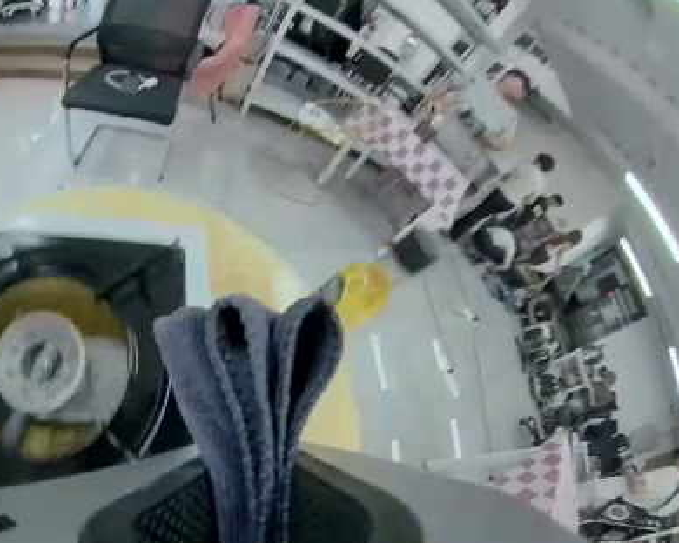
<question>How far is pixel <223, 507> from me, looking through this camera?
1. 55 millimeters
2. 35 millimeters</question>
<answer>1</answer>
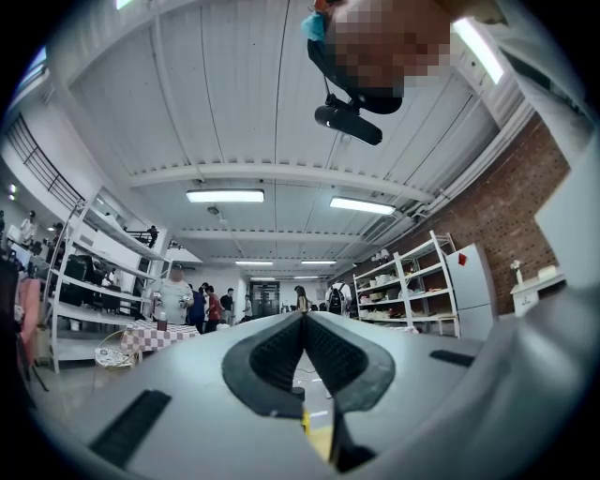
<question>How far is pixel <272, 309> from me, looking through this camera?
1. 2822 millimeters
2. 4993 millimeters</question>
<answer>2</answer>
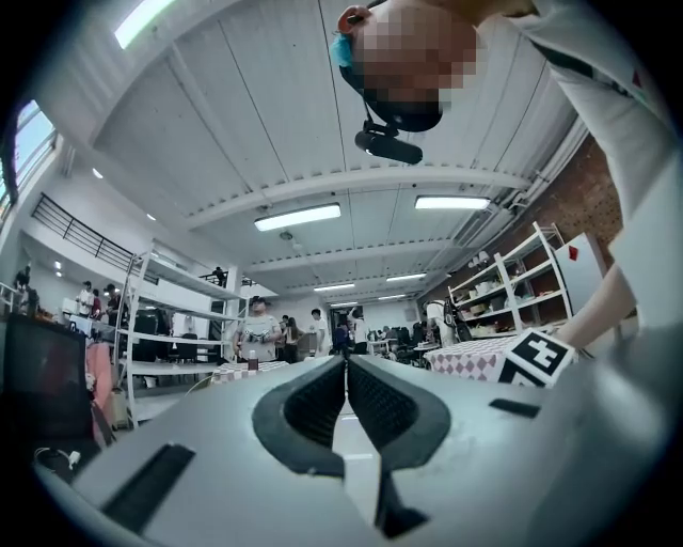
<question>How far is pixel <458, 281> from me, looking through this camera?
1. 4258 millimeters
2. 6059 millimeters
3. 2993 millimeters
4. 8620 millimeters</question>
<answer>1</answer>
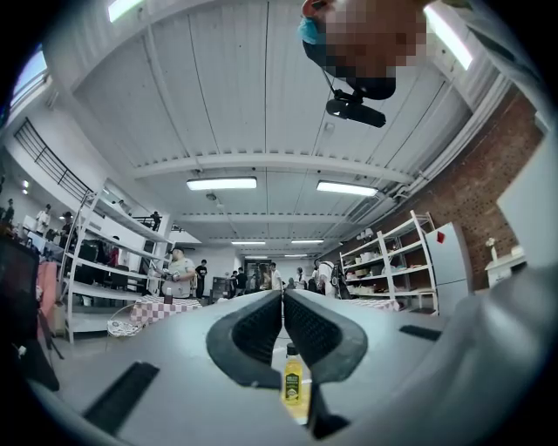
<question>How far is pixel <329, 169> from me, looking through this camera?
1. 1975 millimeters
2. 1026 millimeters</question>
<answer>1</answer>
